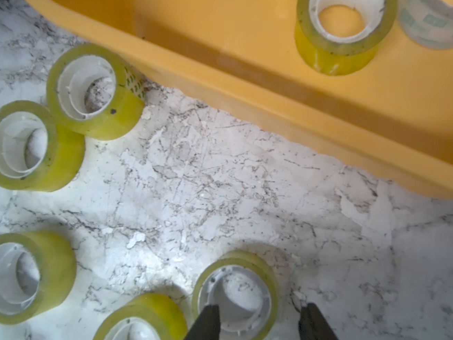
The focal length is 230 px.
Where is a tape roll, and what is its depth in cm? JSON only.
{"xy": [25, 264], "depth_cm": 14.4}
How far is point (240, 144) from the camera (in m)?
0.14
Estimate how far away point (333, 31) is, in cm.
13.5
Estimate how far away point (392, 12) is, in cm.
11.2
